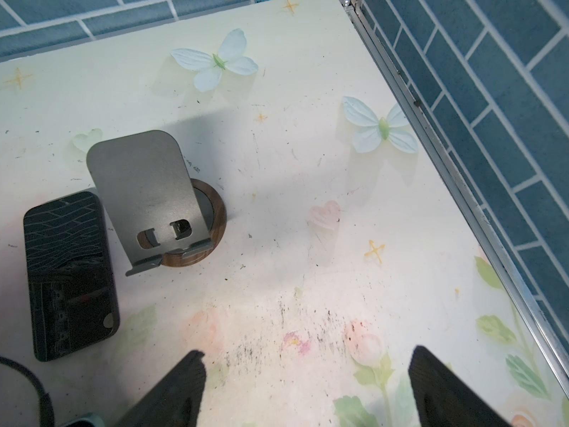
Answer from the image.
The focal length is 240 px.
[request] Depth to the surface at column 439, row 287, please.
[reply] Approx. 24.9 cm.
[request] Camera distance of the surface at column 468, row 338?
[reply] Approx. 23.1 cm.
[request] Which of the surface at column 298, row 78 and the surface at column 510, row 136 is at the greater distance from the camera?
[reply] The surface at column 298, row 78.
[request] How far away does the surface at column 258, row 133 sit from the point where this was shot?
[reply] Approx. 31.5 cm.
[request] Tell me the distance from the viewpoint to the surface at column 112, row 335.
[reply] Approx. 24.3 cm.
